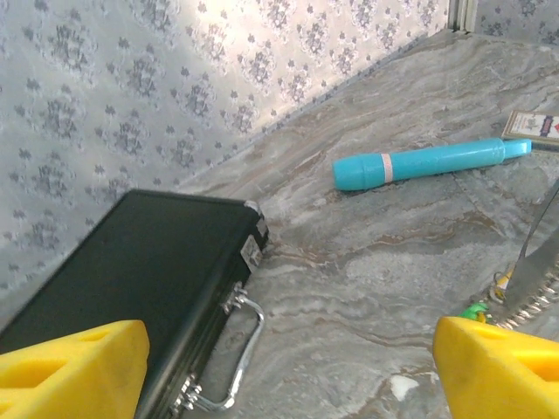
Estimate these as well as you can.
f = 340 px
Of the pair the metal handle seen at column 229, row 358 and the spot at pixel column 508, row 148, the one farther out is the spot at pixel column 508, row 148.
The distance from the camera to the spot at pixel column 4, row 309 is 17.9 inches.
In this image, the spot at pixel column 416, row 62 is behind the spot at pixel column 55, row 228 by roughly 5.8 inches.
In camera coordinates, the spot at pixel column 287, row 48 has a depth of 22.1 inches.
